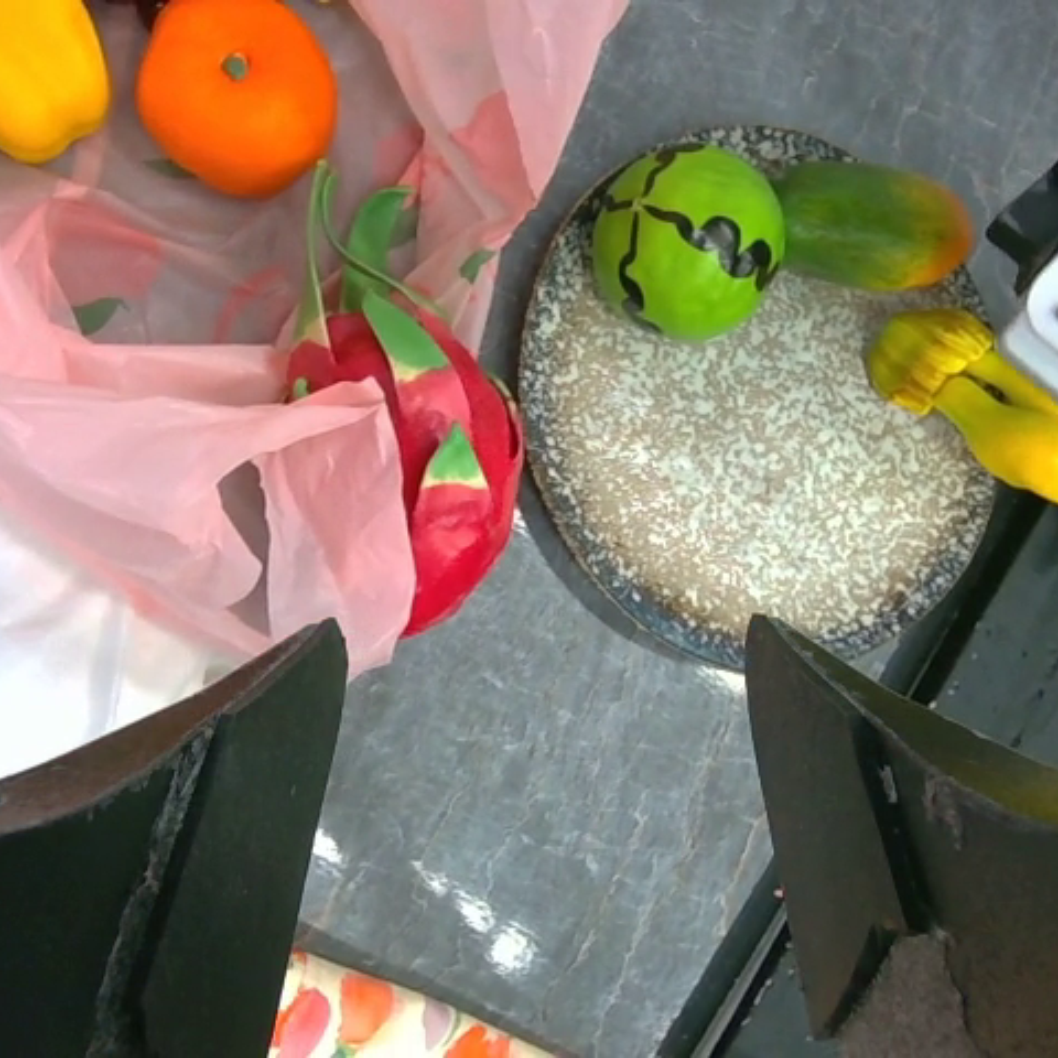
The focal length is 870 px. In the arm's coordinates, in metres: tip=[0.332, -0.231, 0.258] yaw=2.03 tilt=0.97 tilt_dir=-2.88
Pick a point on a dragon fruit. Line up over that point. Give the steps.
Dragon fruit: pixel (444, 474)
Spot straight below the gripper: (420, 614)
Offset right in the image ≈ 0.004 m
Offset up in the image ≈ 0.047 m
Image right, in the arm's axes = (cos(yaw), sin(yaw)) = (cos(2.03), sin(2.03)) = (-0.443, 0.896)
Image up, in the arm's axes = (-sin(yaw), cos(yaw)) = (-0.896, -0.443)
Move = offset right × image right + offset up × image up = 0.004 × (-0.443, 0.896) + 0.047 × (-0.896, -0.443) = (-0.044, -0.017) m
Target = tip + move = (0.332, -0.231) + (-0.044, -0.017) = (0.288, -0.248) m
Length of the move = √((-0.044)² + (-0.017)²) = 0.047 m
Lined up already (within 0.02 m)? 0.047 ≥ 0.02, so no
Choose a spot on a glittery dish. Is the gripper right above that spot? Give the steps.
Glittery dish: pixel (761, 552)
Spot straight below the gripper: (420, 614)
Offset right in the image ≈ 0.180 m
Offset up in the image ≈ 0.027 m
Image right, in the arm's axes = (cos(yaw), sin(yaw)) = (cos(2.03), sin(2.03)) = (-0.443, 0.896)
Image up, in the arm's axes = (-sin(yaw), cos(yaw)) = (-0.896, -0.443)
Move = offset right × image right + offset up × image up = 0.180 × (-0.443, 0.896) + 0.027 × (-0.896, -0.443) = (-0.104, 0.149) m
Target = tip + move = (0.332, -0.231) + (-0.104, 0.149) = (0.228, -0.082) m
Length of the move = √((-0.104)² + 0.149²) = 0.182 m
Lined up (within 0.02 m)? 0.182 ≥ 0.02, so no
